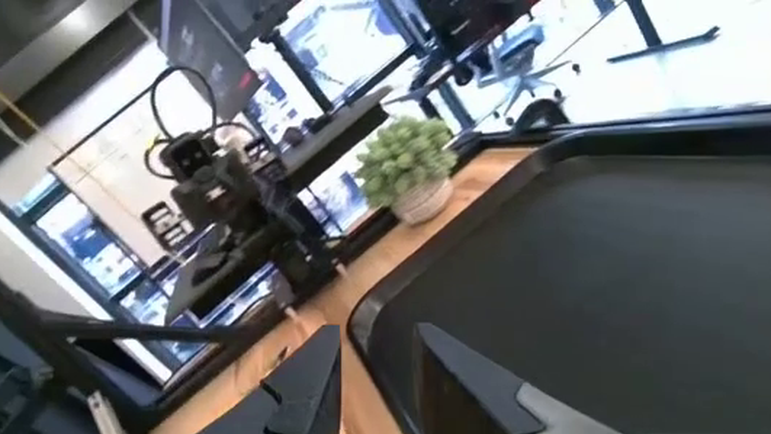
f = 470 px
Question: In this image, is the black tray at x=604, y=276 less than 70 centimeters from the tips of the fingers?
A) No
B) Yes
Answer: B) Yes

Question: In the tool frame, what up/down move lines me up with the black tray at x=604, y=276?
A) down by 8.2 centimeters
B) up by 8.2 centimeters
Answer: A) down by 8.2 centimeters

